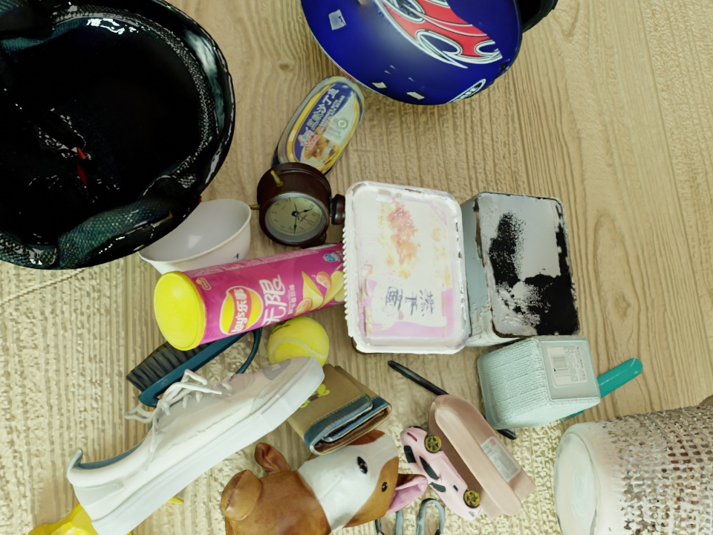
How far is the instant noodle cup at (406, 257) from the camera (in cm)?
71.1
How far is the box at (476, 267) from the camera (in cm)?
79.8
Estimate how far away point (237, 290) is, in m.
0.643
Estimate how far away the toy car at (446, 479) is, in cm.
74.3
